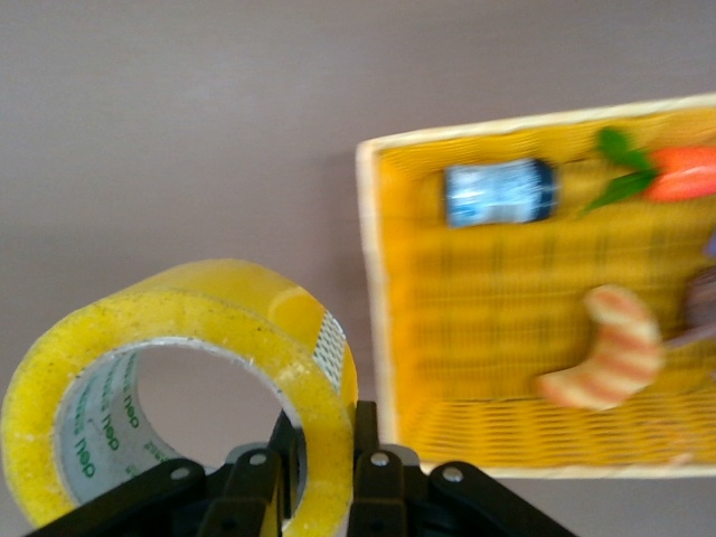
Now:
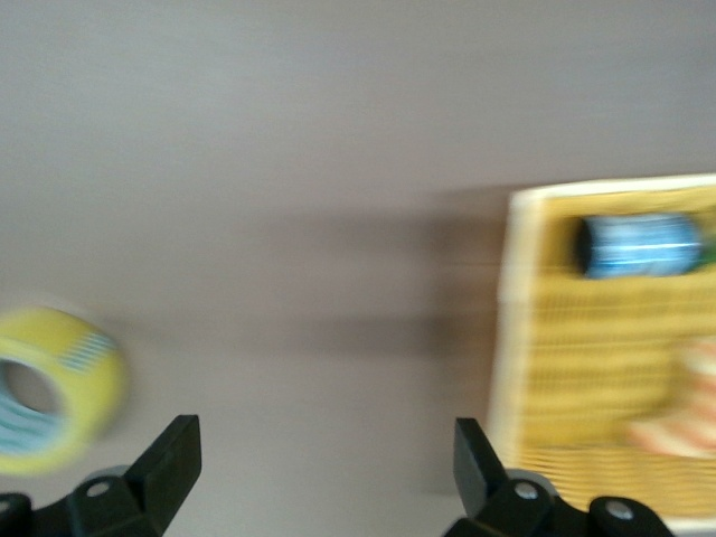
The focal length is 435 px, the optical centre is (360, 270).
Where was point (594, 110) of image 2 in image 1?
[458, 68]
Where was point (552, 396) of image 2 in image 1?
[456, 349]
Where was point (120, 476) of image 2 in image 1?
on the gripper
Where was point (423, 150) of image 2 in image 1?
[301, 120]
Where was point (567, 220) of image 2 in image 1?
[430, 173]
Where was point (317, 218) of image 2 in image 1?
[219, 187]
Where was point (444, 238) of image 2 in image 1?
[331, 199]
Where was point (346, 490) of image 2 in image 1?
hidden
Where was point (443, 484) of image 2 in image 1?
hidden
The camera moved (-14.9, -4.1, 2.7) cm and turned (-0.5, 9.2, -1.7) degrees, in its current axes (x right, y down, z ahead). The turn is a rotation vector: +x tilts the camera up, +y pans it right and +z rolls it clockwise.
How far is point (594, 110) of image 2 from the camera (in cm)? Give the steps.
Match in image 1: (458, 68)
Lens distortion: small
Corrected for the turn = (458, 68) rotated by (0.5, -9.2, 1.7) degrees = (393, 70)
Shift in x = 393 - 594 = -201 px
Pixels from centre = 393 - 360 = 33 px
Depth = (focal length * move right - pixels from centre * move ahead) / shift = (435 * (-14.9) - 33 * 2.7) / (-201) = (-6481.5 - 89.1) / (-201) = -6570.6 / (-201) = 32.7 cm
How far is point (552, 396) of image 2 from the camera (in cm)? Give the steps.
Match in image 1: (456, 349)
Lens distortion: small
Corrected for the turn = (456, 349) rotated by (0.5, -9.2, 1.7) degrees = (382, 345)
Shift in x = 382 - 552 = -170 px
Pixels from centre = 382 - 360 = 22 px
Depth = (focal length * move right - pixels from centre * move ahead) / shift = (435 * (-14.9) - 22 * 2.7) / (-170) = (-6481.5 - 59.4) / (-170) = -6540.9 / (-170) = 38.5 cm
